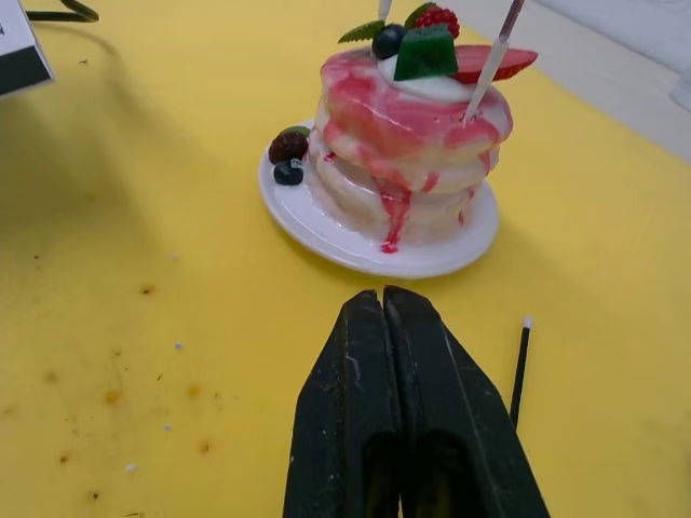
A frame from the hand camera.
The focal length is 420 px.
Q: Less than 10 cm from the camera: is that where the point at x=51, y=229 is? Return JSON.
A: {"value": false}
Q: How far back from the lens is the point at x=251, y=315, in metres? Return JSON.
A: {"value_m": 0.163}
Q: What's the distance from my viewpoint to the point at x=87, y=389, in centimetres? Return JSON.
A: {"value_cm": 13.4}
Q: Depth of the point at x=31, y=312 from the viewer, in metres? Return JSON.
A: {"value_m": 0.148}
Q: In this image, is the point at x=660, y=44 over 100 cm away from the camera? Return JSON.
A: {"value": false}
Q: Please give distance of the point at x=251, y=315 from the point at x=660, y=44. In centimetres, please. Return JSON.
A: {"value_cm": 64.0}
